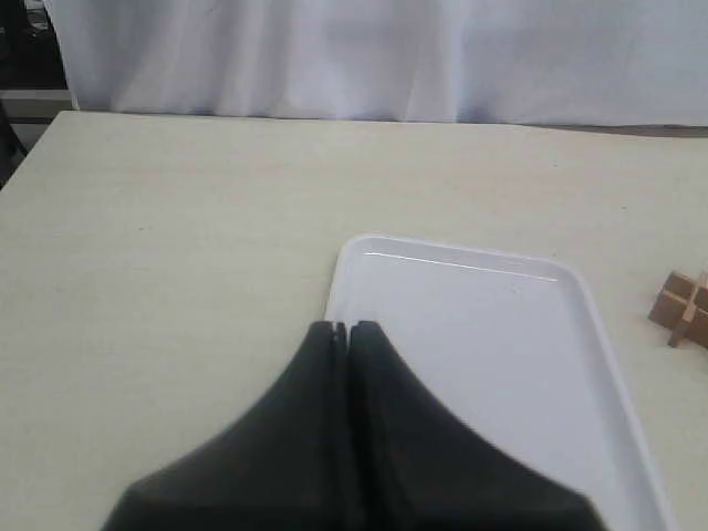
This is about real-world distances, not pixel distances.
Euclidean the spot at pixel (589, 89)–the spot at pixel (295, 51):
37.0 cm
distance from camera to the spot at pixel (51, 253):
42.4 cm
depth of the spot at pixel (589, 89):
69.3 cm
farther from lens, the spot at pixel (295, 51) or the spot at pixel (386, 193):
the spot at pixel (295, 51)
which farther the spot at pixel (386, 165) or the spot at pixel (563, 424):
the spot at pixel (386, 165)
real distance the spot at pixel (563, 424) to the spot at pixel (51, 253):
38.4 cm
depth to the spot at pixel (523, 179):
58.7 cm
